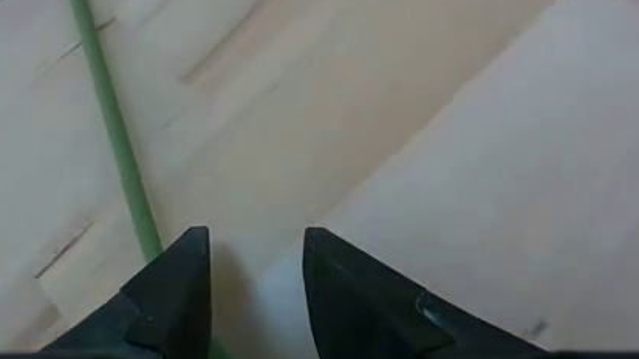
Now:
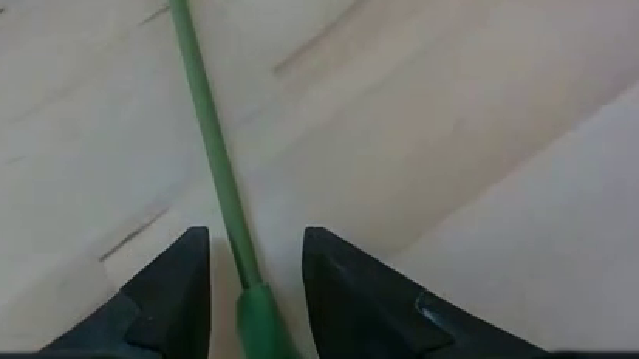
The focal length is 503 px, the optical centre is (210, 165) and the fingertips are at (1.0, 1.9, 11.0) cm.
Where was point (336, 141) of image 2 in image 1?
[244, 136]
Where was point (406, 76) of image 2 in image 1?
[303, 68]
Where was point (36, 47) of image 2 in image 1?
out of view
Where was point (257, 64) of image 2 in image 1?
[168, 75]
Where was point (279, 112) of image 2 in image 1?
[190, 117]
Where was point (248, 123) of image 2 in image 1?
[163, 129]
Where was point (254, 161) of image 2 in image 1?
[169, 166]
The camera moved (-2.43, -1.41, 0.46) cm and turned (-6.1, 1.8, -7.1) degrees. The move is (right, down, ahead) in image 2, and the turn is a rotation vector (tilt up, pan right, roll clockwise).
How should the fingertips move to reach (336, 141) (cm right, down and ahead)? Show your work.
Same point in image 1: (244, 136)
Lens distortion: small
Without the rotation = (244, 136) rotated by (6.1, -1.8, 7.1) degrees = (235, 85)
Shift in x = 235 - 336 = -101 px
Pixels from centre = 235 - 210 = 25 px
Depth = (focal length * move right - pixels from centre * move ahead) / shift = (503 * (-2.43) - 25 * 0.46) / (-101) = (-1222.29 - 11.5) / (-101) = -1233.79 / (-101) = 12.2 cm
Right of the camera = (x - centre x) * depth / focal length = (336 - 210) * 12.2 / 503 = 3.1 cm
Down from the camera = (y - centre y) * depth / focal length = (141 - 165) * 12.2 / 503 = -0.6 cm
Offset = (right, down, depth) - fingertips = (3.1, -0.6, 12.2) - (1.0, 1.9, 11.0) = (2.1, -2.5, 1.2) cm
Would the fingertips close on that exact spot? no
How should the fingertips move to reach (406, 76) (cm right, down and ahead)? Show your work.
Same point in image 1: (303, 68)
Lens distortion: small
Without the rotation = (303, 68) rotated by (6.1, -1.8, 7.1) degrees = (304, 24)
Shift in x = 304 - 406 = -102 px
Pixels from centre = 304 - 210 = 94 px
Depth = (focal length * move right - pixels from centre * move ahead) / shift = (503 * (-2.43) - 94 * 0.46) / (-102) = (-1222.29 - 43.24) / (-102) = -1265.53 / (-102) = 12.4 cm
Right of the camera = (x - centre x) * depth / focal length = (406 - 210) * 12.4 / 503 = 4.8 cm
Down from the camera = (y - centre y) * depth / focal length = (76 - 165) * 12.4 / 503 = -2.2 cm
Offset = (right, down, depth) - fingertips = (4.8, -2.2, 12.4) - (1.0, 1.9, 11.0) = (3.8, -4.1, 1.4) cm
Would the fingertips close on that exact spot? no
